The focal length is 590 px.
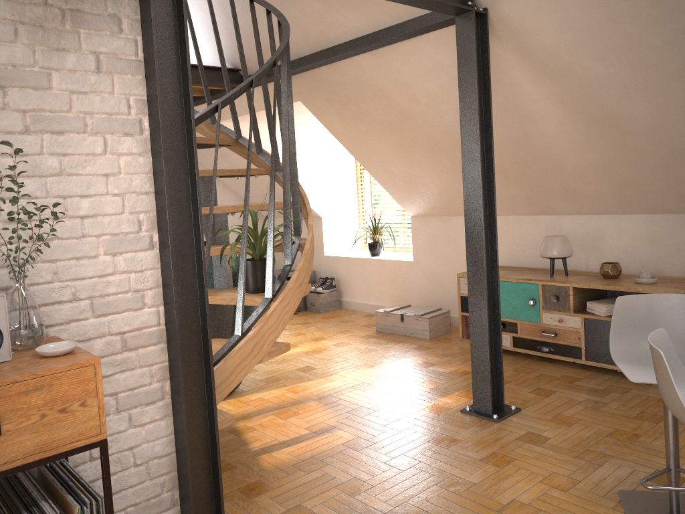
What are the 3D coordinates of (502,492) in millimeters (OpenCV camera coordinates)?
(716, 1163, 2649)

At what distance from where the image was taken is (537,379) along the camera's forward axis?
4.11m

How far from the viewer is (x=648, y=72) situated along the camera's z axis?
3.30 meters

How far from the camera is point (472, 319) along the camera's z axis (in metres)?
3.53

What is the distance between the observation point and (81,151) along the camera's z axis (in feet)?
6.71

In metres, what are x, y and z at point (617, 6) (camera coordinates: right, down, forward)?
(1.41, -1.15, 3.04)

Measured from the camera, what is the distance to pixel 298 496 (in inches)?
107

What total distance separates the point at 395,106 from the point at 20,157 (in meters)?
3.15

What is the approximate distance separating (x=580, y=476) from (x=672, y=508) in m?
0.44

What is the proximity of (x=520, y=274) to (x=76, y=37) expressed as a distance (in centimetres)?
375

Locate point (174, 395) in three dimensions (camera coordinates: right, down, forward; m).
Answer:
(-0.64, 0.62, 2.25)

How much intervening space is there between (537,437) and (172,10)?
108 inches

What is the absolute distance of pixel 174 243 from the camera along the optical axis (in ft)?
7.32

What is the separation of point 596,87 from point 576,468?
7.09 ft

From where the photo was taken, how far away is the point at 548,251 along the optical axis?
447cm

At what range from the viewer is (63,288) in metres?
2.01

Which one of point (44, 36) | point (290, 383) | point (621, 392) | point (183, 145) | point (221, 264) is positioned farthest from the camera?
point (290, 383)

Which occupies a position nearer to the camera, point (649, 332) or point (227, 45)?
point (649, 332)

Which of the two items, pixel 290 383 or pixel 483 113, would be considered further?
pixel 290 383

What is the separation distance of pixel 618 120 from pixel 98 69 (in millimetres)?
3052

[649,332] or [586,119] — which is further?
[586,119]

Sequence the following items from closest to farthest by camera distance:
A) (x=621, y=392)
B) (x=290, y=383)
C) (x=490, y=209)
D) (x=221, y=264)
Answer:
(x=221, y=264), (x=490, y=209), (x=621, y=392), (x=290, y=383)

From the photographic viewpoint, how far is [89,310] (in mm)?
2070
